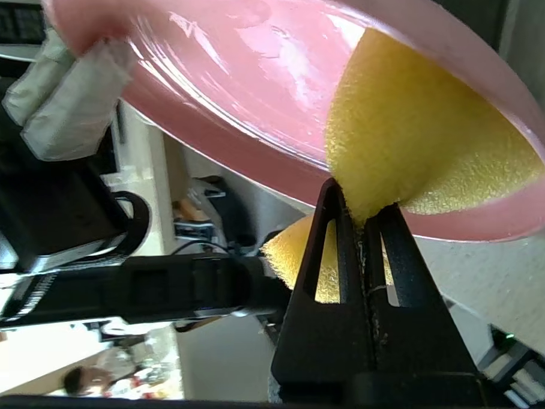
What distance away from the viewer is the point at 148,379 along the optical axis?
1726mm

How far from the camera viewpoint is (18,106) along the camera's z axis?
0.216 metres

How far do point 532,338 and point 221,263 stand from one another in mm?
354

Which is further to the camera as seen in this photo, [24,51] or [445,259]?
[24,51]

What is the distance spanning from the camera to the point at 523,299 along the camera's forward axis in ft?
0.947

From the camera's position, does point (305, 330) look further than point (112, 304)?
No

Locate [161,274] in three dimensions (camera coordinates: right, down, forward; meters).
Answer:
(-0.131, 0.082, 0.478)

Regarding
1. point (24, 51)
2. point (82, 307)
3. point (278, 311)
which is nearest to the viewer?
point (82, 307)

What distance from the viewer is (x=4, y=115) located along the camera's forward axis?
218 millimetres

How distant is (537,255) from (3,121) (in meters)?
0.356

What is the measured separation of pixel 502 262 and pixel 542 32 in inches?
12.55

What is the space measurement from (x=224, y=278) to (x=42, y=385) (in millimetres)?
3557

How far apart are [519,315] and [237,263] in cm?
34.2

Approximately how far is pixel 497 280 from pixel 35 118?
0.342 meters

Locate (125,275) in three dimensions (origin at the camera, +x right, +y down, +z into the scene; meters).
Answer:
(-0.167, 0.081, 0.463)

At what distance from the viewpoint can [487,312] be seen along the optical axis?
0.320 m

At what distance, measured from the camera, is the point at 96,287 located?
1.479 ft

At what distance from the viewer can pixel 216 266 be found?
505 mm

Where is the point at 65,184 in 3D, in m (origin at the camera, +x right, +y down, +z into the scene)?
(-0.110, -0.011, 0.221)

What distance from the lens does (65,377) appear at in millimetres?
3212

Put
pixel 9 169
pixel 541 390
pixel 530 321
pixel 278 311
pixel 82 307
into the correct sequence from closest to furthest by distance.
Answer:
pixel 9 169 → pixel 530 321 → pixel 82 307 → pixel 278 311 → pixel 541 390

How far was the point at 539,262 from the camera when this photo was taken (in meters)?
0.273
